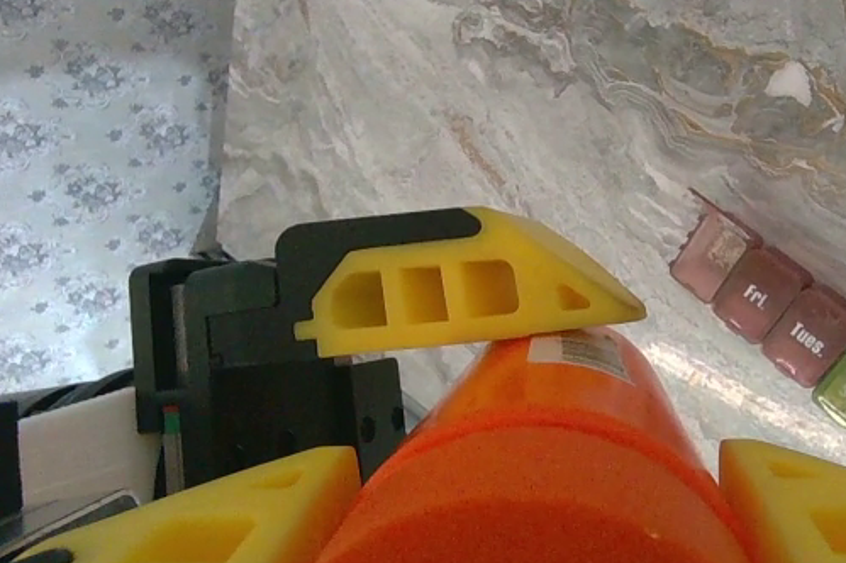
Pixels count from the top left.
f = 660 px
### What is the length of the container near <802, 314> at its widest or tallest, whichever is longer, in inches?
1.7

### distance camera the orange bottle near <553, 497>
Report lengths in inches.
2.5

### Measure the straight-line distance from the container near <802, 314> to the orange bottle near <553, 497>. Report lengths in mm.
254

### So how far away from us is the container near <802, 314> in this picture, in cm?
28.8

